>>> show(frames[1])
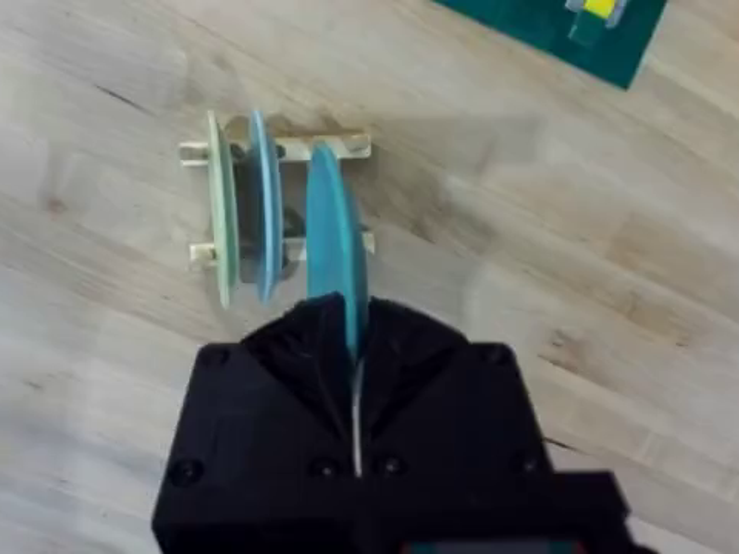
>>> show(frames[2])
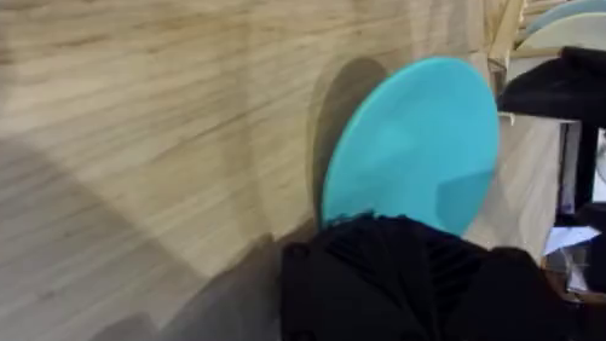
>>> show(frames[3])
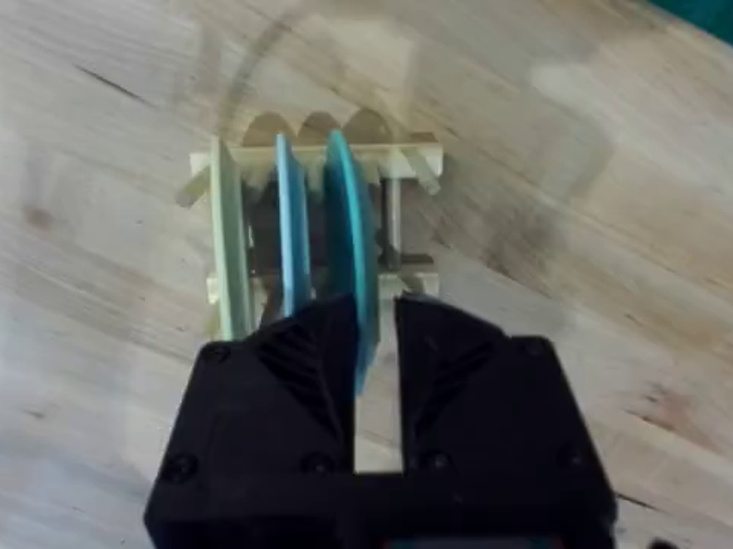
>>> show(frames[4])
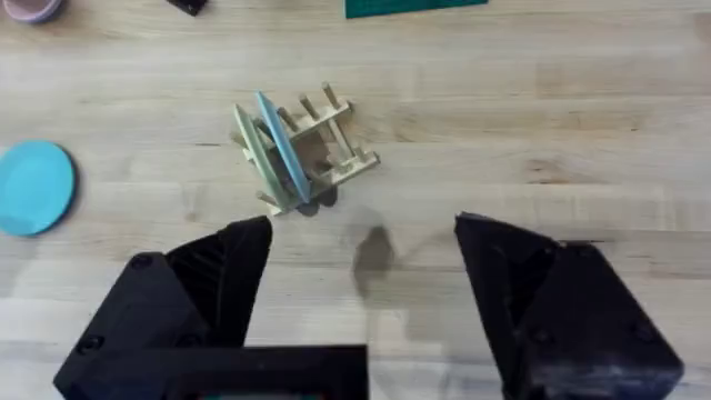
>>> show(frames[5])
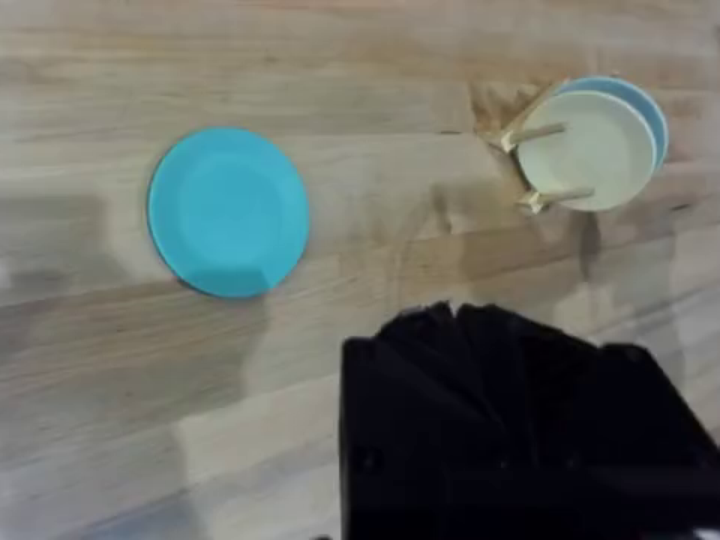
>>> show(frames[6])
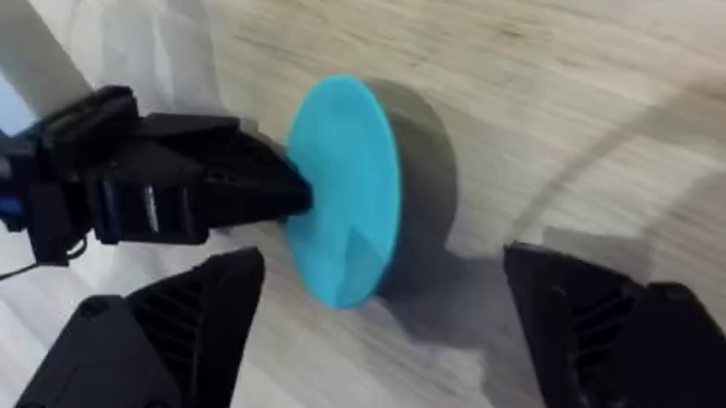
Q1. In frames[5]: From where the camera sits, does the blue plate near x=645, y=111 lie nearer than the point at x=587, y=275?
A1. yes

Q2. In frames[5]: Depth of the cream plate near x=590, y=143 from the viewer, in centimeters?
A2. about 48.6 cm

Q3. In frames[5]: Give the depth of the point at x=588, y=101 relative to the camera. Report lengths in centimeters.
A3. about 46.6 cm

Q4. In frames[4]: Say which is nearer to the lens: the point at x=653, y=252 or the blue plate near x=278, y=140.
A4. the blue plate near x=278, y=140

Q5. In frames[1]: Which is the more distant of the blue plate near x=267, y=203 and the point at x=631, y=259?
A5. the point at x=631, y=259

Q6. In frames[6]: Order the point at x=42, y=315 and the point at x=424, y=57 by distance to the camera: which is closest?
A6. the point at x=424, y=57

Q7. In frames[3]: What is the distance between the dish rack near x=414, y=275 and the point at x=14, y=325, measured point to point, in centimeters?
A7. about 23.3 cm

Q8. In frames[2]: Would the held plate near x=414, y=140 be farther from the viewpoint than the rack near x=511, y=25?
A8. no

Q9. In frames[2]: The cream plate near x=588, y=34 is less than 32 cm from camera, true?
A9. no

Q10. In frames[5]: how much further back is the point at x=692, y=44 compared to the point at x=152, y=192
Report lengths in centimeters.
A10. about 40.9 cm

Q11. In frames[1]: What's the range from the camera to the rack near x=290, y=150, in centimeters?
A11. about 37.0 cm

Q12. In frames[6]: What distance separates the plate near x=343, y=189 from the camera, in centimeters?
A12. about 26.7 cm

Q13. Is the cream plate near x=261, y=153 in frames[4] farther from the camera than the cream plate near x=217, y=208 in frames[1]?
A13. yes

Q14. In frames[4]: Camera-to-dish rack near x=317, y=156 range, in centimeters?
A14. about 45.0 cm

